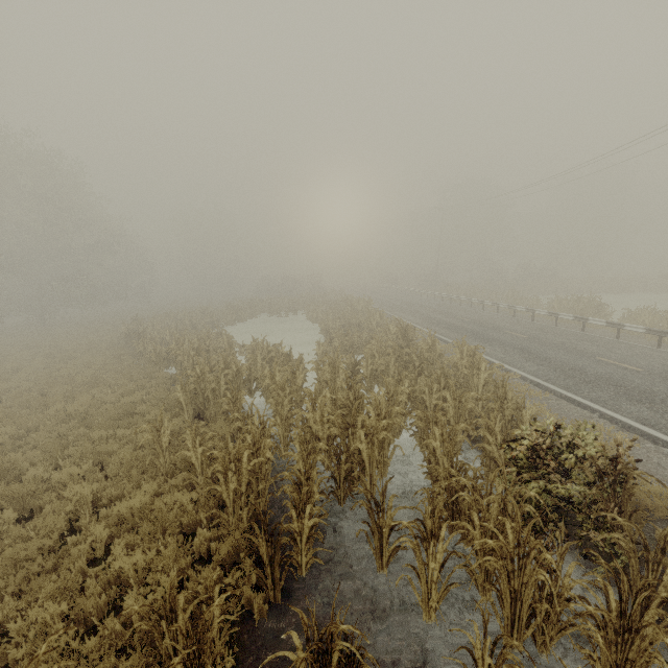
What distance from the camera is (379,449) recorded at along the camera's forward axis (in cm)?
725

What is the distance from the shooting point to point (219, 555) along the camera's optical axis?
5305mm

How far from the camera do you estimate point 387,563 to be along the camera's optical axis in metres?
5.25

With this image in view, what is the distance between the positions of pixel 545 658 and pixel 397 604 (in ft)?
5.99

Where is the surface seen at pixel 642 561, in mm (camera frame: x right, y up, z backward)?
(4646, -3420, -5031)

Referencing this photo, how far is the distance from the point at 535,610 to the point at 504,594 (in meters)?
0.47

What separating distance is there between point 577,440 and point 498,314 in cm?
2210

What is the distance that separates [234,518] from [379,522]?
263 centimetres

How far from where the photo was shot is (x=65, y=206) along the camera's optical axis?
1247 inches

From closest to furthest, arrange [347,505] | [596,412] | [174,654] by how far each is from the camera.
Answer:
[174,654], [347,505], [596,412]

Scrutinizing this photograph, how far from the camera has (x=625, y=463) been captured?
15.5 feet

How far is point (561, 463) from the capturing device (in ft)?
17.2

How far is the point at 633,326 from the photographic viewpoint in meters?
15.8

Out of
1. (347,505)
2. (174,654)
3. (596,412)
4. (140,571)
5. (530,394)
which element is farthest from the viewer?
(530,394)

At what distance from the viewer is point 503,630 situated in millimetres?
4102

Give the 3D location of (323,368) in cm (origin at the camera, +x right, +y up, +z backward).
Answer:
(-38, -121, -1159)

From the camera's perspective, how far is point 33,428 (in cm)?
1053

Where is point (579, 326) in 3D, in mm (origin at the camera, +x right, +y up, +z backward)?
(15018, 478, -20406)

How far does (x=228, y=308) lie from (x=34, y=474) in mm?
24866

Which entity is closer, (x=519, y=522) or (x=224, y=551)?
(x=519, y=522)

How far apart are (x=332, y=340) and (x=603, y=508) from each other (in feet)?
46.8

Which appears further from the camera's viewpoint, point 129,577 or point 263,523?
point 129,577
